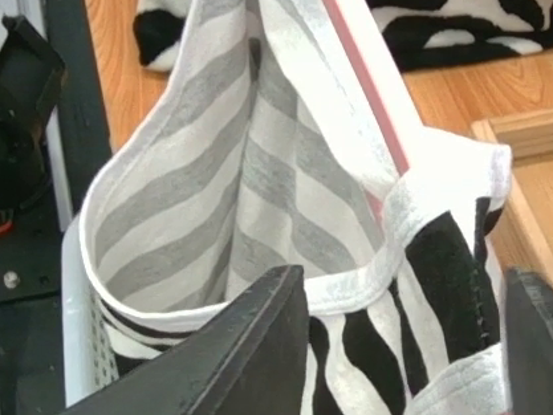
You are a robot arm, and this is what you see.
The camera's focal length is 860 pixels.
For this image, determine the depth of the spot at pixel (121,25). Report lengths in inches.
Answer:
~31.2 inches.
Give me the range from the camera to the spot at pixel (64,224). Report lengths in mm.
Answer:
~661 millimetres.
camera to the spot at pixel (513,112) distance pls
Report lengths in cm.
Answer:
~76.1 centimetres.
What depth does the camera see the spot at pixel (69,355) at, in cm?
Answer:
~50.4 centimetres.
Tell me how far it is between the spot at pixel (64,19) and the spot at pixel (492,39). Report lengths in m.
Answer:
~0.393 metres.
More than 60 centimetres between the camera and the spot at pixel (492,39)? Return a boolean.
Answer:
True
